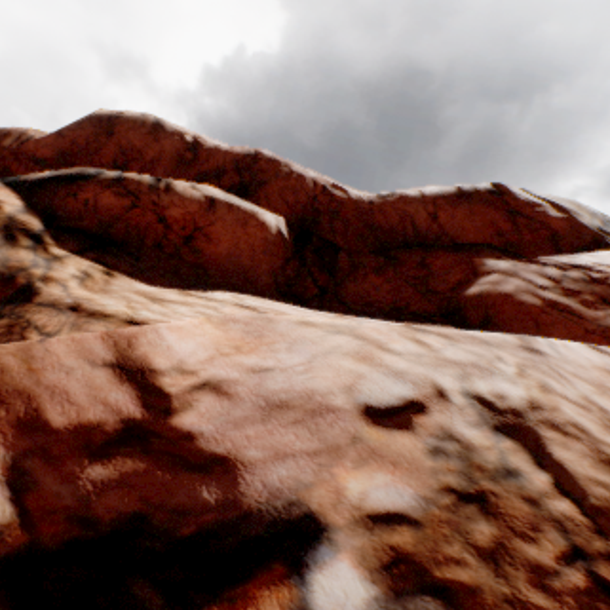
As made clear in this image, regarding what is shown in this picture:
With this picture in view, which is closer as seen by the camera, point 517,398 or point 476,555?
point 476,555

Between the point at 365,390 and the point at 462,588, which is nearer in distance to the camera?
the point at 462,588

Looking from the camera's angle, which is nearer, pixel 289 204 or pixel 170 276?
pixel 170 276

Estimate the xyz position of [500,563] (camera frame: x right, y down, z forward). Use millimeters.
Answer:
(1026, 1386, 3365)

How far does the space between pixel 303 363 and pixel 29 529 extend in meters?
2.59

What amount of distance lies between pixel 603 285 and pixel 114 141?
13.9 metres

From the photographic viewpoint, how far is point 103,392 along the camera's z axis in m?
4.03

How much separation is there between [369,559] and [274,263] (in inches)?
506

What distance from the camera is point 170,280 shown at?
43.7ft

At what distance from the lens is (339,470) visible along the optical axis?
12.6 feet

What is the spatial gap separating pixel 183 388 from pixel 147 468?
93 centimetres

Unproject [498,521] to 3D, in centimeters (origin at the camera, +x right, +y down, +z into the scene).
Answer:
(111, 127, 368)

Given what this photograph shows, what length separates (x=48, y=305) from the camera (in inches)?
379

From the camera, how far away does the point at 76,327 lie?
355 inches

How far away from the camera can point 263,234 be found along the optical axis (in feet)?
50.8

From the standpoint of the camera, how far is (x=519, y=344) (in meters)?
6.19

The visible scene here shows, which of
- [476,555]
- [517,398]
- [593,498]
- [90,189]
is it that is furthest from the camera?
[90,189]

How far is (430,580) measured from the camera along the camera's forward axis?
315cm

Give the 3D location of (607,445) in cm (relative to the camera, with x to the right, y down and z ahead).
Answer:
(224, 107, 486)

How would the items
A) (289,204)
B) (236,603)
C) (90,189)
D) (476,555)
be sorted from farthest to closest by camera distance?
(289,204)
(90,189)
(476,555)
(236,603)

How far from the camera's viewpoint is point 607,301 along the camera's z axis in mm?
15154

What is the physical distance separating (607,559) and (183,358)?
304cm

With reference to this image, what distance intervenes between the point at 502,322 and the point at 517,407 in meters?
10.1
